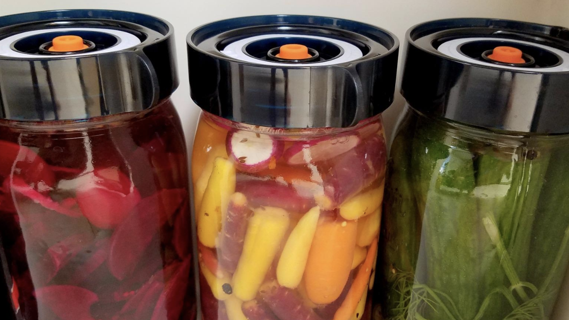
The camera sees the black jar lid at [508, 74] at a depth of 34 centimeters.
